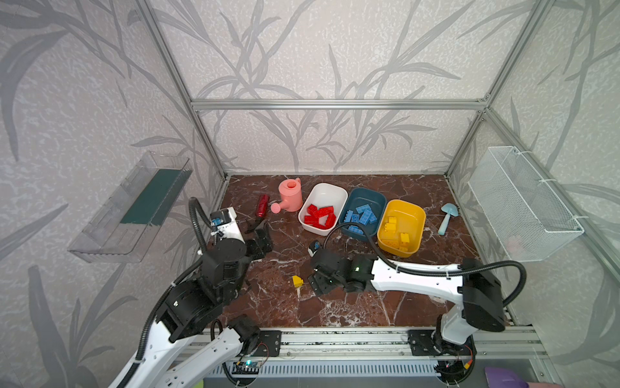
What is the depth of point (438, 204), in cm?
110.8
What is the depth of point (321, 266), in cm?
58.6
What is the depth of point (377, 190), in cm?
116.6
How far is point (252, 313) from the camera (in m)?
0.818
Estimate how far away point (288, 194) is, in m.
1.004
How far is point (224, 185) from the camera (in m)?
1.218
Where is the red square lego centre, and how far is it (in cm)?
(312, 209), 104.0 cm
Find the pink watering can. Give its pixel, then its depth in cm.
(290, 189), 101.2 cm
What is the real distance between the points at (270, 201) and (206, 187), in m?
0.315
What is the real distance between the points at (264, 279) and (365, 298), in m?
0.375
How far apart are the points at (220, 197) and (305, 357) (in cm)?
79.4
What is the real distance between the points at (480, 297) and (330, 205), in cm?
72.3
